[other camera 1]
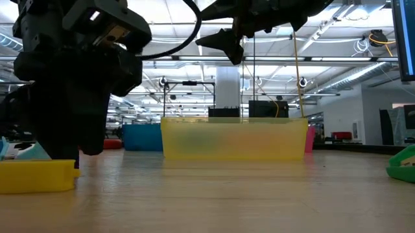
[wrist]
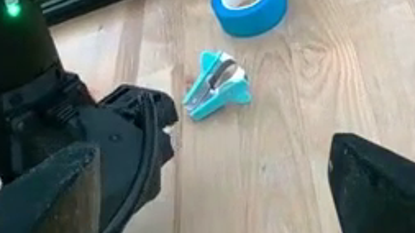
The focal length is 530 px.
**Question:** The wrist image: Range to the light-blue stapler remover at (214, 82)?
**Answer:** 414 mm

